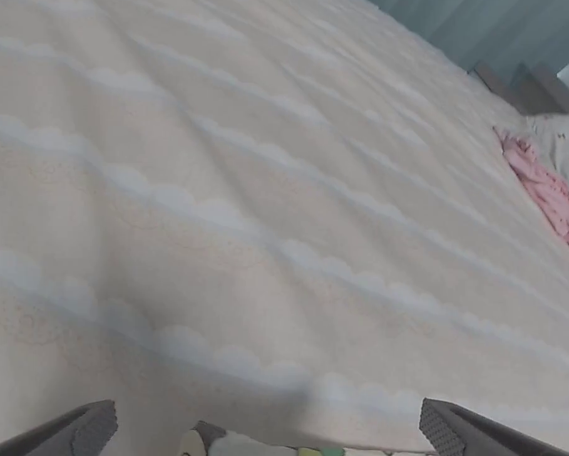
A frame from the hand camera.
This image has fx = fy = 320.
Measured from the camera, the point at (66,222) is 14.0 centimeters away.
Between the point at (453,436) and the point at (406,151), the one more in the foreground is the point at (453,436).
When the point at (193,88) and the point at (459,227) are compared by distance to the camera, the closer is the point at (193,88).
